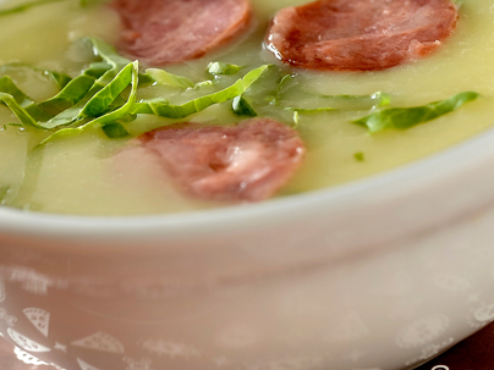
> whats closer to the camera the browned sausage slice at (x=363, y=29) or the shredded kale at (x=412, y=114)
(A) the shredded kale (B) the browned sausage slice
(A)
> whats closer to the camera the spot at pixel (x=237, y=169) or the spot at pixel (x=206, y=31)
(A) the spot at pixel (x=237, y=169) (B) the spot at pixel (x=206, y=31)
(A)
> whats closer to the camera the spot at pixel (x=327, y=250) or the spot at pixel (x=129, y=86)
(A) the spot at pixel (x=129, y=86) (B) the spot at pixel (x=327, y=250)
(B)
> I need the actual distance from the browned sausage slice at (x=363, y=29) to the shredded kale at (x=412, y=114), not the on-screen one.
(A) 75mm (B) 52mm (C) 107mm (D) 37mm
(D)
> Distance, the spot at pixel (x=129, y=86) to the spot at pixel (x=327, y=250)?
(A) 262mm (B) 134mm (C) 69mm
(C)
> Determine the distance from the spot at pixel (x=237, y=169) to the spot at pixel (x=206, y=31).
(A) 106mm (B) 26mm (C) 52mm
(C)
